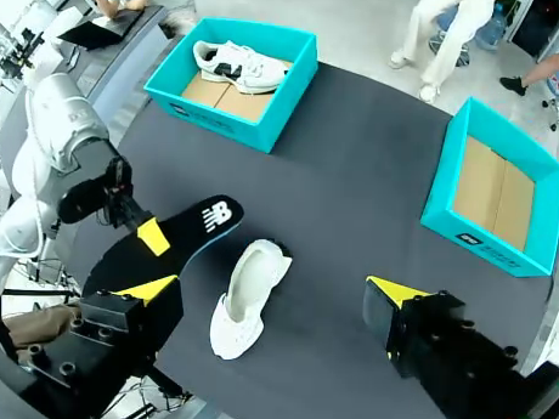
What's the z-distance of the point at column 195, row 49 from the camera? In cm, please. 57.9
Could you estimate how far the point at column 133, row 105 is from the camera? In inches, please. 28.8
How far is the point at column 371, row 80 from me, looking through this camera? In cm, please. 61.3
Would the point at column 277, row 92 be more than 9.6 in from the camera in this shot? Yep.
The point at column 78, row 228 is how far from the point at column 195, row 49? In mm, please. 698
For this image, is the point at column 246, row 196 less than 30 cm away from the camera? Nope.
